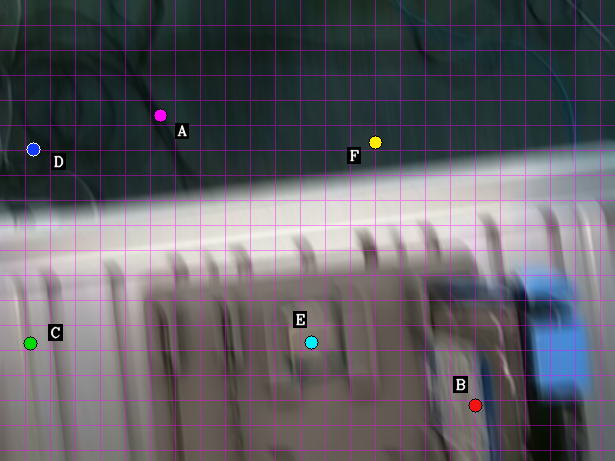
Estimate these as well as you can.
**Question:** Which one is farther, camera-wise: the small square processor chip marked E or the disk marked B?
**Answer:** the small square processor chip

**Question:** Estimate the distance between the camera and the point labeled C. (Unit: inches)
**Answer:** 14.0 inches

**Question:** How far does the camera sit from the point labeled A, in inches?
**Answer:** 48.2 inches

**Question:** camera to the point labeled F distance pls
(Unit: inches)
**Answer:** 48.5 inches

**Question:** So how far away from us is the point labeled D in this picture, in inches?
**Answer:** 47.8 inches

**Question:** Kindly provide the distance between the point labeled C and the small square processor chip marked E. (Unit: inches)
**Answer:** 6.9 inches

